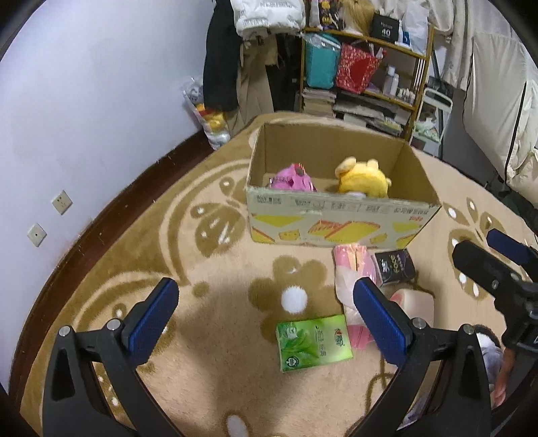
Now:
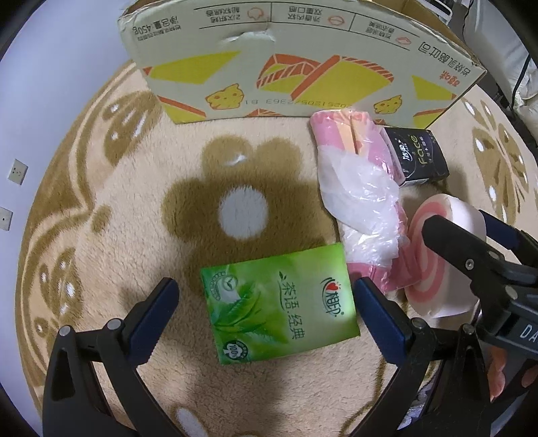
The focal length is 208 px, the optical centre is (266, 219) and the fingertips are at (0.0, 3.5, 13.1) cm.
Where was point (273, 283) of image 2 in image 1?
[312, 330]
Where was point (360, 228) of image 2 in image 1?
[354, 308]
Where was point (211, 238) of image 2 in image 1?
[277, 311]
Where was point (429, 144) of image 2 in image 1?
[403, 258]
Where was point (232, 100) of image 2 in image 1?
[293, 236]
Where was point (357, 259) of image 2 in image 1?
[352, 323]
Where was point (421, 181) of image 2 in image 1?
[394, 282]
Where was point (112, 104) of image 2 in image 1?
[198, 206]
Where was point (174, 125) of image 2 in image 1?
[253, 242]
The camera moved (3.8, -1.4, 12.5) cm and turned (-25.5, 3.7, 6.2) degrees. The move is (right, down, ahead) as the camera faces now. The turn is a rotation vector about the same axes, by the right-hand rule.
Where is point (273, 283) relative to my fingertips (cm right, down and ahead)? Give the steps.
Same point in image 1: (312, 330)
Lens distortion: too large to triangulate
Depth by eye: about 9.4 cm
Right of the camera = (x - centre x) * depth / focal length = (273 - 266) * 9.4 / 208 = 0.3 cm
Down from the camera = (y - centre y) * depth / focal length = (283 - 219) * 9.4 / 208 = 2.9 cm
From the fingertips = (right, down, depth) - fingertips = (0.3, 2.9, 9.4) - (0.0, 3.5, 13.1) = (0.3, -0.6, -3.7) cm
Between the fingers? maybe
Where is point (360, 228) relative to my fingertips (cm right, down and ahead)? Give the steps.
Same point in image 1: (354, 308)
Lens distortion: too large to triangulate
Depth by eye: about 11.2 cm
Right of the camera: about 5.5 cm
Down from the camera: about 0.5 cm
From the fingertips = (right, down, depth) - fingertips = (5.5, 0.5, 11.2) - (0.0, 3.5, 13.1) = (5.5, -3.0, -1.9) cm
Between the fingers? no
